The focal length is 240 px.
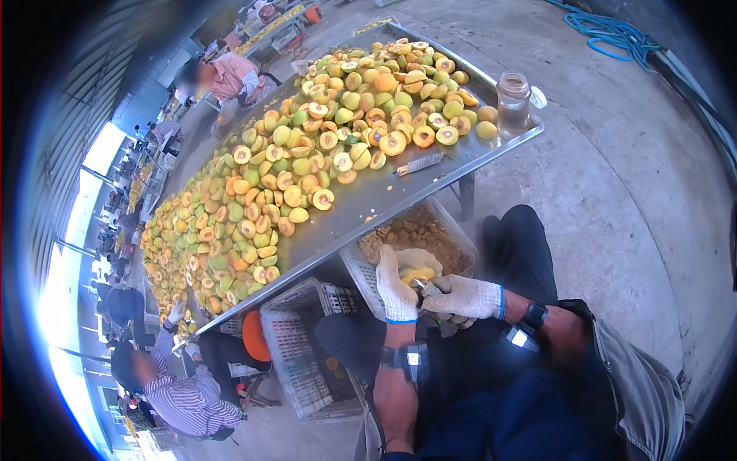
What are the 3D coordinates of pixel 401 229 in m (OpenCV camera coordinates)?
(0.047, -0.034, 0.979)

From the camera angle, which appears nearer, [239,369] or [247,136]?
[247,136]

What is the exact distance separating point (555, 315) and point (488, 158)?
39.6cm

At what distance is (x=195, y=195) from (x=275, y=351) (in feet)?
2.342

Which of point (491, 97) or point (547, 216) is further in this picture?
point (547, 216)

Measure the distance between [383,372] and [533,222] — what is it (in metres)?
0.418

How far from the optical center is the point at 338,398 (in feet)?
3.114

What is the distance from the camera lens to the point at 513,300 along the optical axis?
0.340 metres

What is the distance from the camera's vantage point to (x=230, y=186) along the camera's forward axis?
0.654 meters

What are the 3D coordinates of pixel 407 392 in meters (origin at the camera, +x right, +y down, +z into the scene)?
(0.031, 0.269, 0.349)

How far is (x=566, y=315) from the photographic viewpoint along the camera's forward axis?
0.980 ft

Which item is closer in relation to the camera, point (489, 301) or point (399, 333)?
point (489, 301)

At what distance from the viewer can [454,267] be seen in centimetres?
82.5

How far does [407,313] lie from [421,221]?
1.957 feet

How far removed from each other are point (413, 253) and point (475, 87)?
0.653m

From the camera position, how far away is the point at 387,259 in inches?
15.14

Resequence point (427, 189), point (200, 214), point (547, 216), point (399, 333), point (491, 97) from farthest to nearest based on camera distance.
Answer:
1. point (547, 216)
2. point (200, 214)
3. point (491, 97)
4. point (427, 189)
5. point (399, 333)

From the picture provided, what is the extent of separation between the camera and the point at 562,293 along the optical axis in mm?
767

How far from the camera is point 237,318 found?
3.649 ft

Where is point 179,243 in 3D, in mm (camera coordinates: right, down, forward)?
(-1003, 27, 790)

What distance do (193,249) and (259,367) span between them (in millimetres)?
730

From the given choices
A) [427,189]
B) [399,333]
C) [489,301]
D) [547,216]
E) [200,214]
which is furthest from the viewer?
[547,216]

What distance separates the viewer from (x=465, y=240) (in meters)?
0.680
